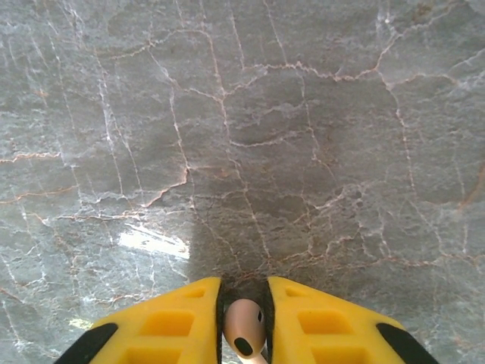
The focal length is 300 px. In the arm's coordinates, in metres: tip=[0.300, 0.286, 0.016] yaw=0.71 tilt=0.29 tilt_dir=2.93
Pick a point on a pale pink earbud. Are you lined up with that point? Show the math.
Pale pink earbud: at (245, 334)
Spot straight below the gripper: (246, 291)
Offset right in the picture: about 0.001 m
Offset up in the picture: about -0.008 m
Picture right, in the arm's axes = (cos(yaw), sin(yaw)) = (cos(0.71), sin(0.71)) = (0.758, 0.652)
Picture up, in the arm's axes = (-sin(yaw), cos(yaw)) = (-0.652, 0.758)
Move = offset right * picture right + offset up * picture up = 0.001 * (0.758, 0.652) + (-0.008) * (-0.652, 0.758) = (0.006, -0.005) m
Target = tip + move = (0.300, 0.286) + (0.006, -0.005) = (0.306, 0.281) m
Distance to move = sqrt(0.006^2 + (-0.005)^2) = 0.008 m
Lined up (within 0.02 m)? 0.008 < 0.02, so yes
